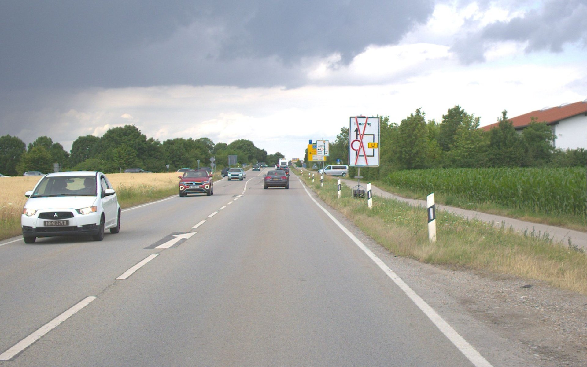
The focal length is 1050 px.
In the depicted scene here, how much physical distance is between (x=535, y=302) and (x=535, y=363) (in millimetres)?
3273

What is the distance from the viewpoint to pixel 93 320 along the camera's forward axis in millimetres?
10403

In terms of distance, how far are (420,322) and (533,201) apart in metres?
30.6

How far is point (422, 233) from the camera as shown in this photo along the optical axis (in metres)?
19.5

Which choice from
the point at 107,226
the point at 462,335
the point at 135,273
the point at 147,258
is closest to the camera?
the point at 462,335

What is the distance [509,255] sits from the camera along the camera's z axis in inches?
596

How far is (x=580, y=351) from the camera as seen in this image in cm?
869

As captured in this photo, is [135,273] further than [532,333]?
Yes

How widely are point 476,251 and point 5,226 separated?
590 inches

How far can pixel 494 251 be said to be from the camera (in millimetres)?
15594

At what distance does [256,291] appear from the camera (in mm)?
12789

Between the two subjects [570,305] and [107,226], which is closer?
[570,305]

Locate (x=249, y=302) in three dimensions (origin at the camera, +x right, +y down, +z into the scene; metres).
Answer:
(-0.47, 1.36, 11.68)

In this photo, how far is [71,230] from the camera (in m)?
22.6

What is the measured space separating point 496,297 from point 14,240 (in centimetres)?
1396

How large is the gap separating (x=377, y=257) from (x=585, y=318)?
767cm

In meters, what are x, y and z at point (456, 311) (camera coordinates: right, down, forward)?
(1.74, 1.38, 11.06)

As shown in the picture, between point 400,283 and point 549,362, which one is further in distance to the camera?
point 400,283

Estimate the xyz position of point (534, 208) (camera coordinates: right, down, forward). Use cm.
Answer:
(917, 108, 3947)

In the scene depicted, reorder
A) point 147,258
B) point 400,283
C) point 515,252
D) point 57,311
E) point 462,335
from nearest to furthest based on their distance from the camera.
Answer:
1. point 462,335
2. point 57,311
3. point 400,283
4. point 515,252
5. point 147,258

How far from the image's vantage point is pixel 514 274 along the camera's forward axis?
13.4 metres

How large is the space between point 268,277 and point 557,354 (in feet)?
20.7

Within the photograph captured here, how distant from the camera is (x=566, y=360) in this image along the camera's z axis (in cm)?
831
